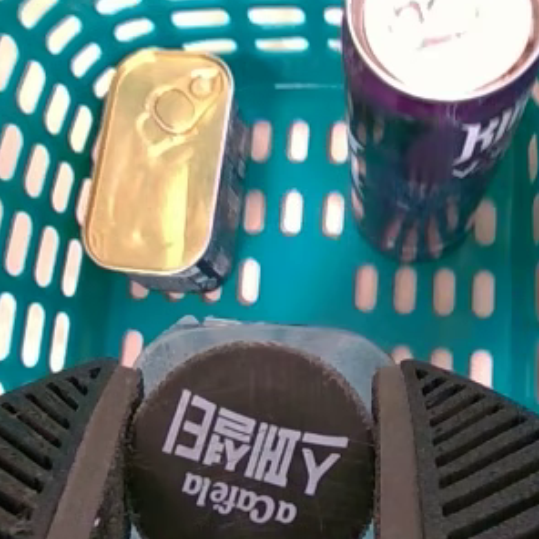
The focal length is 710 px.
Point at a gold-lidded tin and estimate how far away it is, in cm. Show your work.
Location: (157, 170)
Edges: (95, 158), (243, 180)
Size in the image = sqrt((243 - 95)^2 + (180 - 158)^2) = 150 px
Real size ≈ 6.6 cm
Distance = focal length * real size / size in the image = 710 * 6.6 / 150 = 31.2 cm
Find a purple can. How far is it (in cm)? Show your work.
Location: (434, 132)
Edges: (343, 47), (519, 121)
Size in the image = sqrt((519 - 343)^2 + (121 - 47)^2) = 191 px
Real size ≈ 5.5 cm
Distance = focal length * real size / size in the image = 710 * 5.5 / 191 = 20.4 cm
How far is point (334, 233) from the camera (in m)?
0.34
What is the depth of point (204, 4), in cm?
31.0
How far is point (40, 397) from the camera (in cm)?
10.9
